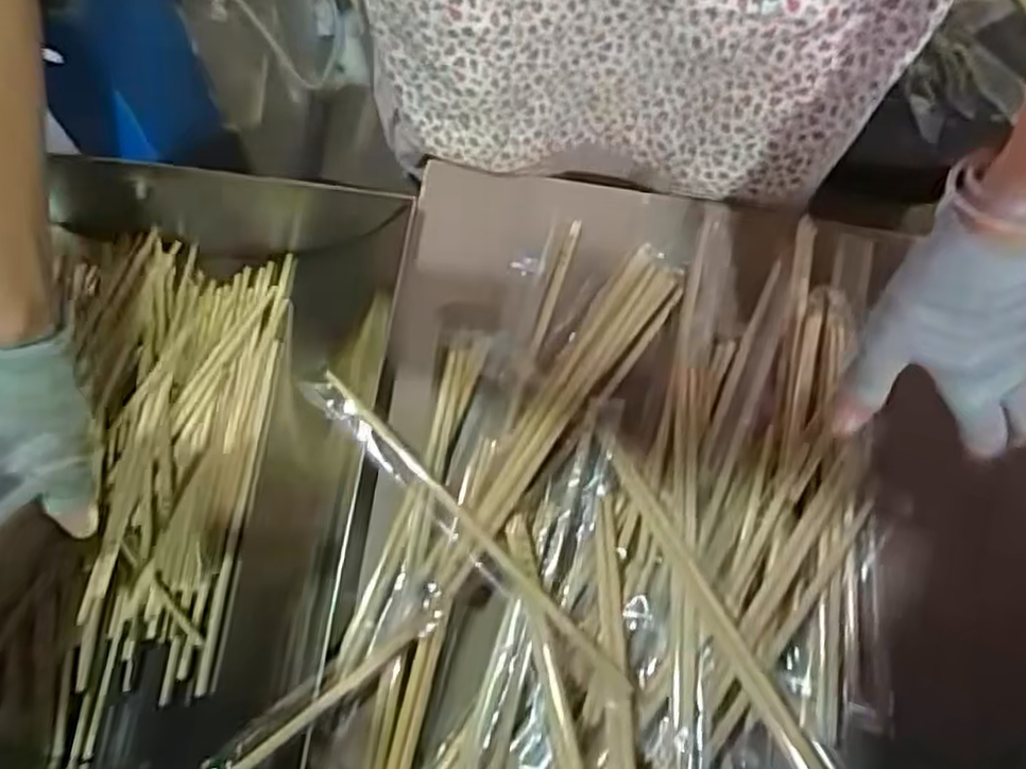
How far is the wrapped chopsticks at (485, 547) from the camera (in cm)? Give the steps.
Endpoints: (313, 377), (623, 691)
Actual size ≈ 24.2 cm
Size in pixels = √((623 - 313)² + (691 - 377)²) = 441 px
Focal length ≈ 770 px
Distance = focal length · actual size / size in pixels = 770 · 24.2 / 441 = 42.3 cm
